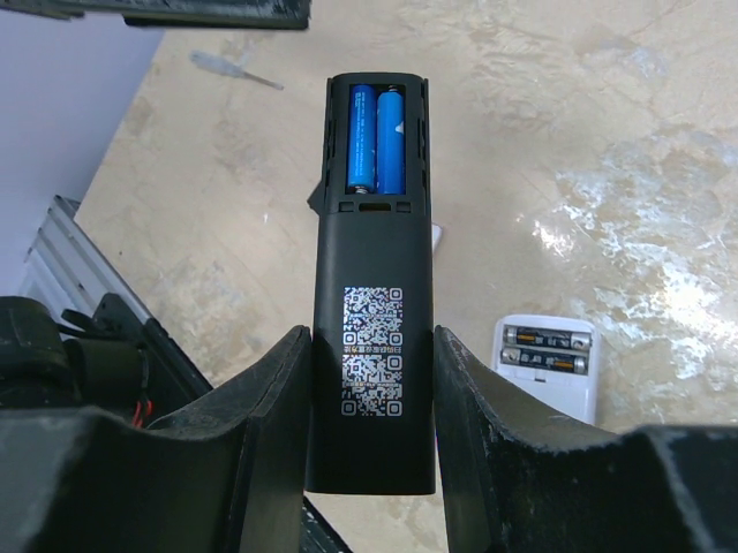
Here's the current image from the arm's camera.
depth of the surface at x=525, y=345
Tell me briefly.

Somewhere near 0.246 metres.

Now find how far the surface at x=260, y=78 is from the surface at x=406, y=484. Answer in a sentence.

That's roughly 0.394 metres.

What is the distance between the camera and the surface at x=260, y=78? Tell me briefly.

Around 0.414 metres.

Identify whichever of the surface at x=67, y=234 and the surface at x=406, y=484 lies farther from the camera. Answer in a sentence.

I'd go with the surface at x=67, y=234.

Please report the distance between the lens and the surface at x=358, y=456. Answer in a sentence.

It's 0.132 metres away.

